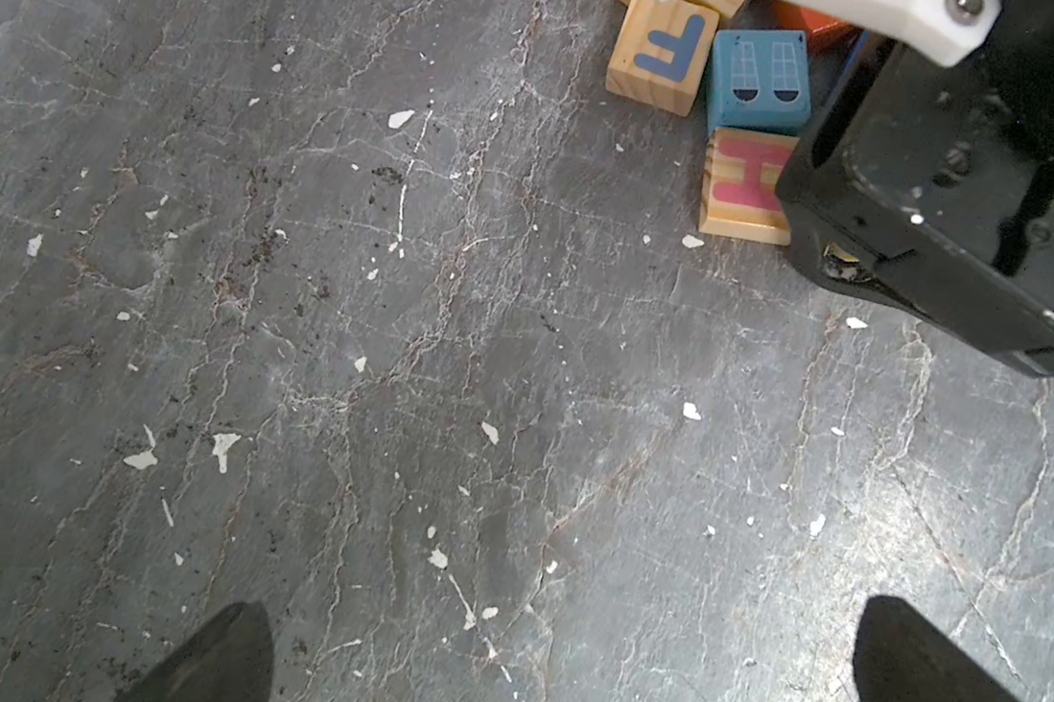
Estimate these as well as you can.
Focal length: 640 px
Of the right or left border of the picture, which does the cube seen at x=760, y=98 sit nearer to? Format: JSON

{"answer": "right"}

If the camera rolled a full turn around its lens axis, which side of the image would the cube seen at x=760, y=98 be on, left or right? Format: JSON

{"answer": "right"}

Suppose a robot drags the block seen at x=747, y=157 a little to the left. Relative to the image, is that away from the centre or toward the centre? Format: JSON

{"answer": "toward the centre"}

